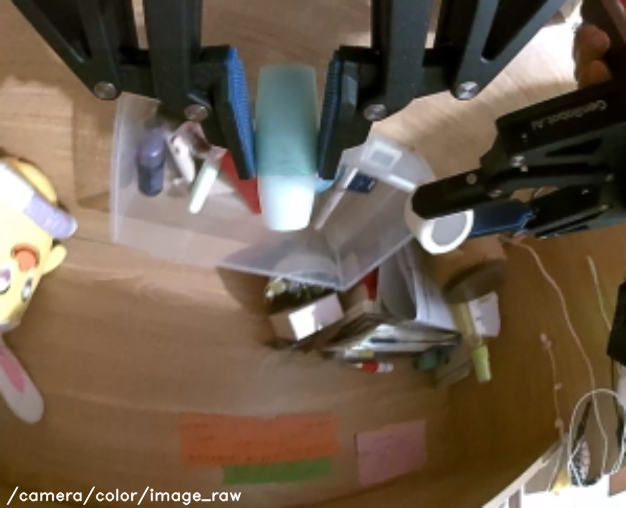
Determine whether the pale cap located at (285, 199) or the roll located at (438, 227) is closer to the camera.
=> I'd say the pale cap.
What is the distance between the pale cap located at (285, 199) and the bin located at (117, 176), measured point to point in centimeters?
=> 14.1cm or so.
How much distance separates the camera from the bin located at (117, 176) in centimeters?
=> Approximately 17.7cm.
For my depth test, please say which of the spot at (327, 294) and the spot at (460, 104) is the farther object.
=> The spot at (327, 294), by depth.
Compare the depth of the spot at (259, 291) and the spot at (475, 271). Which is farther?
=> The spot at (259, 291) is the farther one.
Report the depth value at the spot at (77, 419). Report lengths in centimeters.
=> Around 22.2cm.
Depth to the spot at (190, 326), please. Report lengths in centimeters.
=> Close to 35.4cm.
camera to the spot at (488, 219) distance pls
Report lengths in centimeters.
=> 16.4cm from the camera.
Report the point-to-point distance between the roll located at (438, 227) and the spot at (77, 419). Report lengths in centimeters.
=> It comes to 39.3cm.
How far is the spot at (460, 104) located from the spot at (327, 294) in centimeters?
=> Around 27.2cm, point to point.
